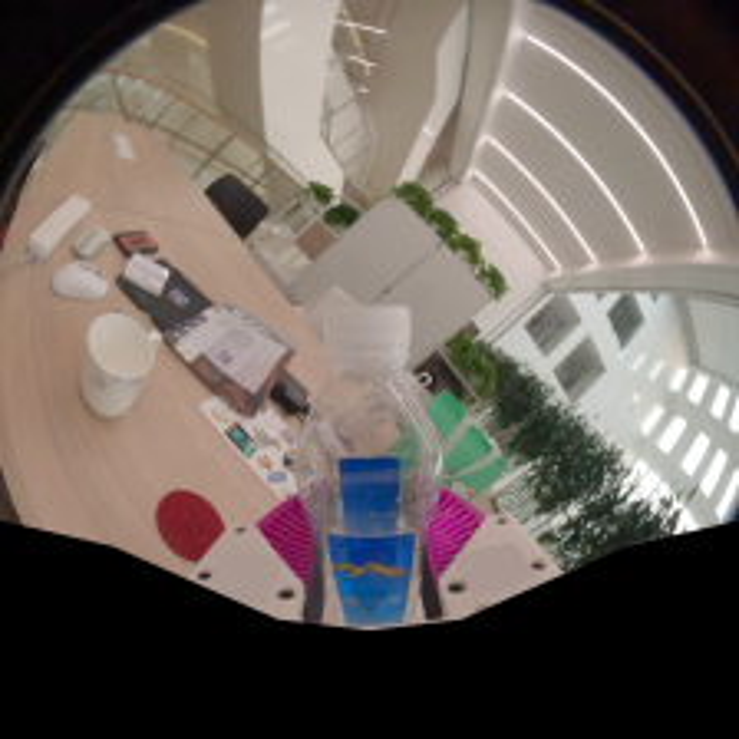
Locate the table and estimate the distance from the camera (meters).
(x=249, y=285), 0.81 m
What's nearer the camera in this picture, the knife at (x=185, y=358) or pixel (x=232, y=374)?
There isn't a knife in this view.
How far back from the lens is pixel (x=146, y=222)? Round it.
Around 0.49 m
